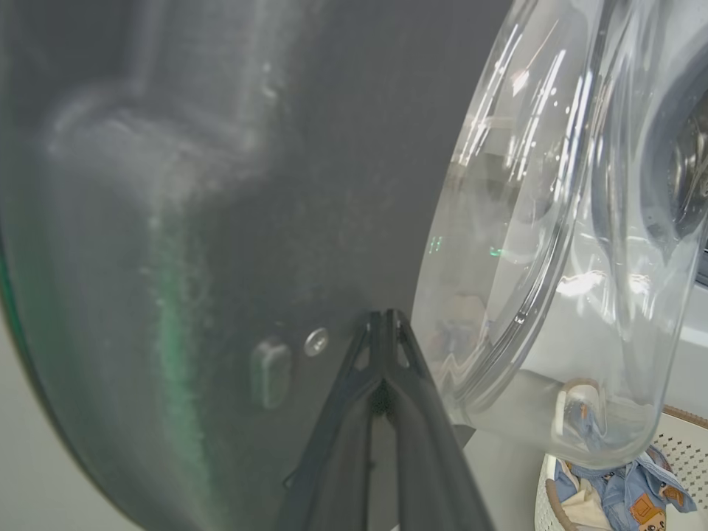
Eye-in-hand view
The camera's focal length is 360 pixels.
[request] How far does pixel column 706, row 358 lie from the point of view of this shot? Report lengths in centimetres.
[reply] 42.0 cm
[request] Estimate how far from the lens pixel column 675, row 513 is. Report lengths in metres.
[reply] 0.440 m
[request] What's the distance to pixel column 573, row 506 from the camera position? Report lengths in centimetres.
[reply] 41.1 cm
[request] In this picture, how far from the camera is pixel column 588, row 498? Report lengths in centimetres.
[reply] 41.5 cm
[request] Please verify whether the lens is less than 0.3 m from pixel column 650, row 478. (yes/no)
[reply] No
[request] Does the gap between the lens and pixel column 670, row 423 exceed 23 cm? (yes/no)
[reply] Yes
